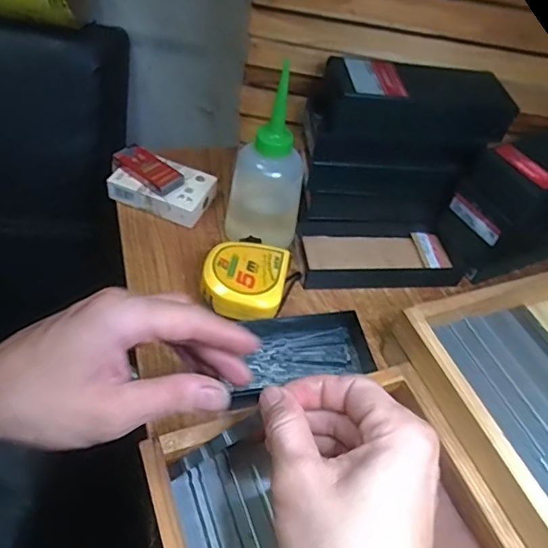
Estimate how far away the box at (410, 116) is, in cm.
43.6
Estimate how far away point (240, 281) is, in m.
0.41
